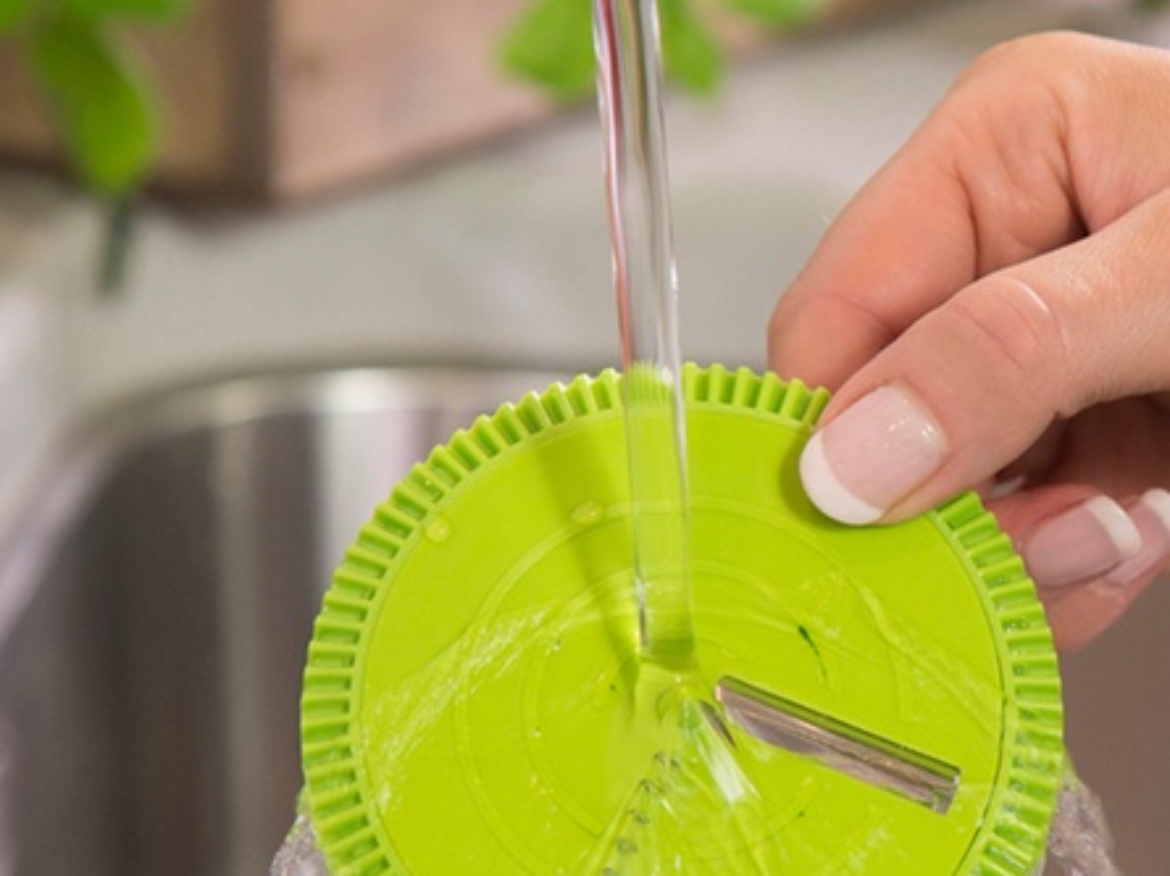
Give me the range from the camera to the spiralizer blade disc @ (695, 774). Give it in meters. about 0.451 meters
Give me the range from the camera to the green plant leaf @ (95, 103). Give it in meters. about 0.687 meters
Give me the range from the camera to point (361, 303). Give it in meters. about 0.737 meters
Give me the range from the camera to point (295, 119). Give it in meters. about 0.727 meters
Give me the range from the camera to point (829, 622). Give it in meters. about 0.460 meters
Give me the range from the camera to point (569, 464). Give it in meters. about 0.461 meters
